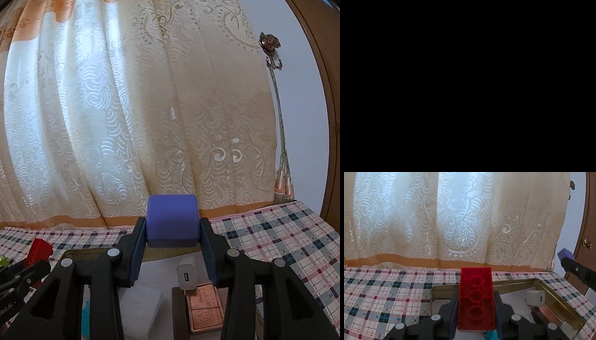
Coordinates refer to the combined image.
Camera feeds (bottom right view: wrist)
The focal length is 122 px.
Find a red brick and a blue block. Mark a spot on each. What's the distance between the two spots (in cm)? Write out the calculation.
Red brick: at (476, 299), depth ≈ 11.0 cm
Blue block: at (566, 255), depth ≈ 16.2 cm
Difference in the image plane ≈ 15.7 cm
Depth difference = 16.2 - 11.0 = 5.2 cm
Total distance = √(difference in the image plane² + depth difference²) = √(15.7² + 5.2²) = 16.5 cm
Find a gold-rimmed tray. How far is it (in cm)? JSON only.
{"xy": [557, 303], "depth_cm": 25.0}
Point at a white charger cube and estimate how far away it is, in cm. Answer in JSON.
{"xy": [536, 297], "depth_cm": 23.9}
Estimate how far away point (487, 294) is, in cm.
11.1
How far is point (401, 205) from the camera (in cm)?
25.4
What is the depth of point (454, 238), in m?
0.332
